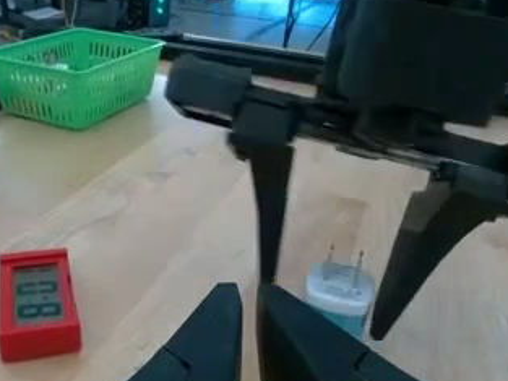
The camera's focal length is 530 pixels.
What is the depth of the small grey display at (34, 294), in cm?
24.7
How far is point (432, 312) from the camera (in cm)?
26.9
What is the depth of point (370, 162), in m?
0.436
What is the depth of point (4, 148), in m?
0.420
